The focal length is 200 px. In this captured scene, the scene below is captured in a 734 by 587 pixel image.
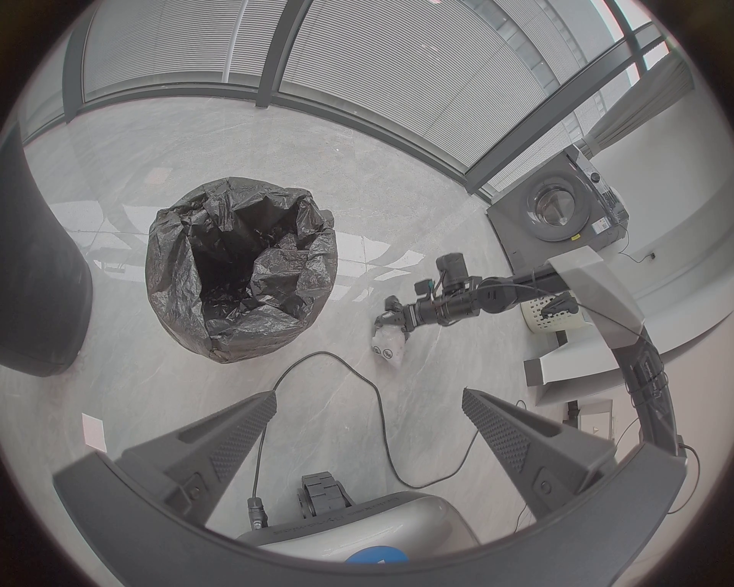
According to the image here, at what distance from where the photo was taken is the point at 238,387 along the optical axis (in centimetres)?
33.3

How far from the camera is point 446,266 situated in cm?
37.0

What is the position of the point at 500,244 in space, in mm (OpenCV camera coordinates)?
(966, -365, 1242)

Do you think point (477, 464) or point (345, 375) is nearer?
point (345, 375)

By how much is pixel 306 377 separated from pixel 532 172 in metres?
1.84

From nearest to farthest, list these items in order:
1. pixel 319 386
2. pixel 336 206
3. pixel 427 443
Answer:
pixel 319 386, pixel 427 443, pixel 336 206

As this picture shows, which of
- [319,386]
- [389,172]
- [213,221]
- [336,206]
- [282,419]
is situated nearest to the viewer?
[213,221]

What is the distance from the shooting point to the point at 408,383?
511mm

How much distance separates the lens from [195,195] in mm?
187

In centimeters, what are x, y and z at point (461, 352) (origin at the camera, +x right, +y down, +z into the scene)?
(33.8, 20.5, 65.1)

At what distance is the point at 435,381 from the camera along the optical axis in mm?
557

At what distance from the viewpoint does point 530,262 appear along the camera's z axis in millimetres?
1026

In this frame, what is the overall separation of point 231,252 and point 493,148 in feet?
5.63

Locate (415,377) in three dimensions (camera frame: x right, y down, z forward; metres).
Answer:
(0.139, 0.234, 0.528)

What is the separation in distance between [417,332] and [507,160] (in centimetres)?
138.8

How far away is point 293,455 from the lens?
327 millimetres

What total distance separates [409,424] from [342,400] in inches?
8.14

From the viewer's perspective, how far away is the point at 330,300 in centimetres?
49.7

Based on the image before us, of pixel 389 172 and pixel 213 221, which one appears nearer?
pixel 213 221

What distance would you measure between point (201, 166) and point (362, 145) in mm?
769

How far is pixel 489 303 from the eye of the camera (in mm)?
284

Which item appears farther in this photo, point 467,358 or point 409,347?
point 467,358

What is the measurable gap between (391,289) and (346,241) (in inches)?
7.88
